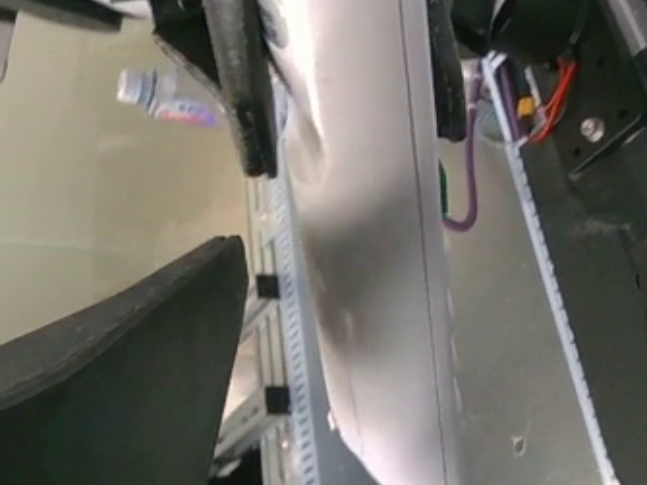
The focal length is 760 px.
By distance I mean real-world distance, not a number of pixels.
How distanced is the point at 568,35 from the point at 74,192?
55.28 inches

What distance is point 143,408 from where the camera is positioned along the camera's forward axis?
0.106m

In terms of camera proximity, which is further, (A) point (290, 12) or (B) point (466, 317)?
(B) point (466, 317)

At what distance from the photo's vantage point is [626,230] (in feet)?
1.328

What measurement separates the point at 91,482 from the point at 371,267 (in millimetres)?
50

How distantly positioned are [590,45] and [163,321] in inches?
15.23

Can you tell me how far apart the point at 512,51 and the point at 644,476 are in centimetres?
24.5

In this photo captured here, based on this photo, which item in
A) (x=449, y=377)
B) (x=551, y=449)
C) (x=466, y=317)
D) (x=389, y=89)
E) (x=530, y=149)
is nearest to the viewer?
(x=389, y=89)

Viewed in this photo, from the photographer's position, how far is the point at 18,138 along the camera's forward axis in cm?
159.8

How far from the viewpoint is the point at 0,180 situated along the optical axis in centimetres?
161.6

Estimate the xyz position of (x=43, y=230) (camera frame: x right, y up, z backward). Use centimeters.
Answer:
(-57.1, 2.9, -167.4)

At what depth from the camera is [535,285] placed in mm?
480

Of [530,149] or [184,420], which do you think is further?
[530,149]

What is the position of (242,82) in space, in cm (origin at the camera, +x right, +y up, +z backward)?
(-1.2, 2.5, -11.8)

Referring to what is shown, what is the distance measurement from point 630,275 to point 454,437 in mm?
294

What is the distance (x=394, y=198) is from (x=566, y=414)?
372 mm

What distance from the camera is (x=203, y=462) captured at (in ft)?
0.425

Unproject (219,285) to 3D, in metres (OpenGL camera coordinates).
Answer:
(-0.017, -0.007, -0.135)

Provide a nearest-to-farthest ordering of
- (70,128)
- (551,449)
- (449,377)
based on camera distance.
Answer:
(449,377)
(551,449)
(70,128)

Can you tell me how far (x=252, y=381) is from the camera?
0.905m

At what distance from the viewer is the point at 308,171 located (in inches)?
4.71

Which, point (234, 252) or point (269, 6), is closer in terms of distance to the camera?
point (269, 6)

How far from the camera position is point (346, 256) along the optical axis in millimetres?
123
